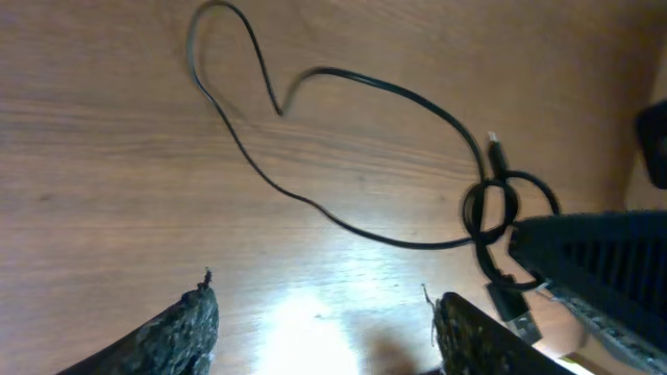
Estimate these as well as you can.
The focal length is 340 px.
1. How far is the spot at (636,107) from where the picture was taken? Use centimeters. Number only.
70.3
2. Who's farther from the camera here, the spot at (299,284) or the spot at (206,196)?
spot at (299,284)
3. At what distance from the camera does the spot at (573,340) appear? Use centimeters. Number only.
77.2
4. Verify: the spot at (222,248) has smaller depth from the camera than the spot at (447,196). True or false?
true
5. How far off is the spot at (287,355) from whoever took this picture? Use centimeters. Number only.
38.7
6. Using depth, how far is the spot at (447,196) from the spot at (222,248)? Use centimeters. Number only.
30.4
